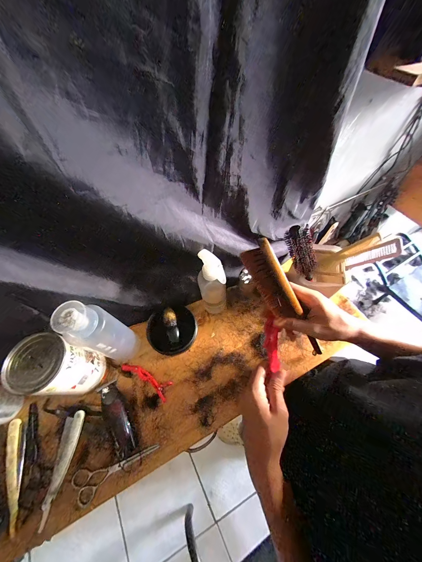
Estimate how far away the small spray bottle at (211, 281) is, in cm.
38.9
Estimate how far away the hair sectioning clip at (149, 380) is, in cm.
40.3
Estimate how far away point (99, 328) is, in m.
0.320
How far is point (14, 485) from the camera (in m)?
0.341
